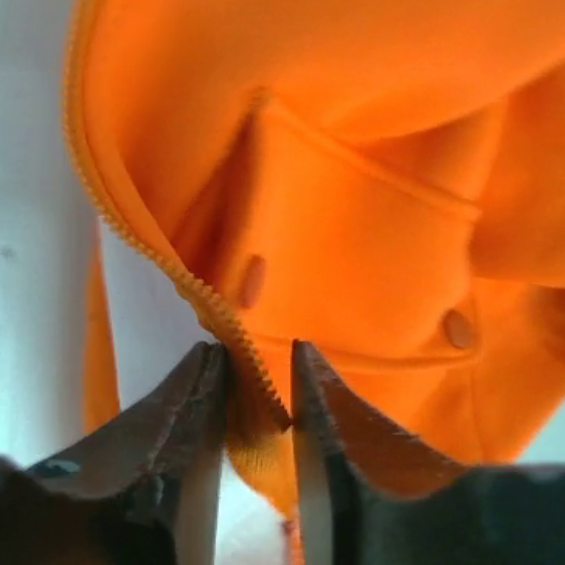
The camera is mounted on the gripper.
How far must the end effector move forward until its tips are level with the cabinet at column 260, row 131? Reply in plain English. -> No cabinet in view, so I can't say.
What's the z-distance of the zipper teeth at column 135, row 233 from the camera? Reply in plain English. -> I'd say 14.7 cm.
